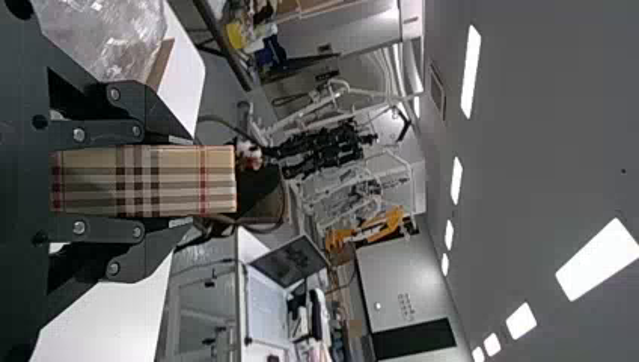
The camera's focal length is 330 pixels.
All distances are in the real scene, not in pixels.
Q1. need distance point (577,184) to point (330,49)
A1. Measured point to point, point (577,184) and point (330,49) are 3.94 m apart.

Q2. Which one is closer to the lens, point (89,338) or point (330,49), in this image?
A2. Between point (89,338) and point (330,49), the one more in the foreground is point (89,338).

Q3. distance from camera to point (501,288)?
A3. The scene depth at point (501,288) is 4.87 m.

